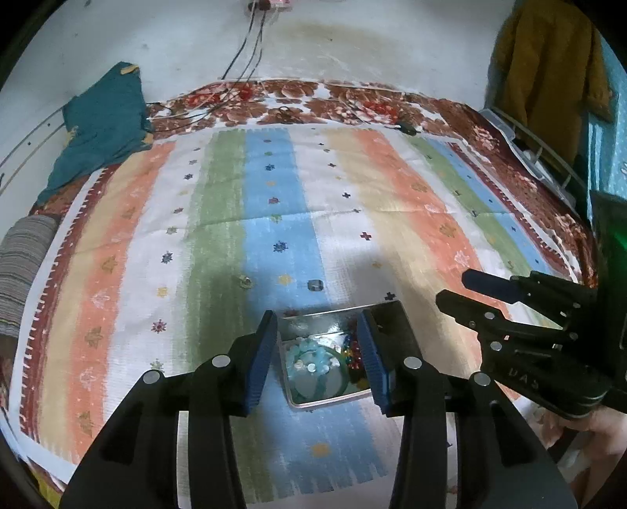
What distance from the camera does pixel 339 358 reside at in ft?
0.891

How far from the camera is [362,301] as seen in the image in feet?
1.084

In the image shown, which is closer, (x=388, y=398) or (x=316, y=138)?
(x=388, y=398)

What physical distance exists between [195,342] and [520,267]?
2.088 ft

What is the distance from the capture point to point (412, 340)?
0.795 ft

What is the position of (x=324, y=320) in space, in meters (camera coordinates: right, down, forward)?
(0.008, 0.069, 0.263)

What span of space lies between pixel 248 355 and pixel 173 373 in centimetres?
23.2

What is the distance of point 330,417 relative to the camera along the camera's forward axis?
0.742ft

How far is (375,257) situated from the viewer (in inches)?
14.78

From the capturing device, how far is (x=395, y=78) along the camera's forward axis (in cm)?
82.2

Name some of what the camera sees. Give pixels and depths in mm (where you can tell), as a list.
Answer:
- striped cloth [353,204]: 449 mm
- shiny metal tin [333,401]
- yellow garment [549,67]
- teal garment [102,118]
- green bangle [319,370]
- floral bedspread [298,102]: 739 mm

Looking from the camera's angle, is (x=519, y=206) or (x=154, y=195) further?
(x=519, y=206)

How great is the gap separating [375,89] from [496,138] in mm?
633

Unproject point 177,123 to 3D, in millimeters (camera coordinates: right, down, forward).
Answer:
(-481, -466, 628)

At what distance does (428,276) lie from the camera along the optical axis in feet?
1.201

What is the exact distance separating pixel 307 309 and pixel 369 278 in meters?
0.106

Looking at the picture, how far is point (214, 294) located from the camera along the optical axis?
12.15 inches

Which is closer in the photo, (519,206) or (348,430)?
(348,430)
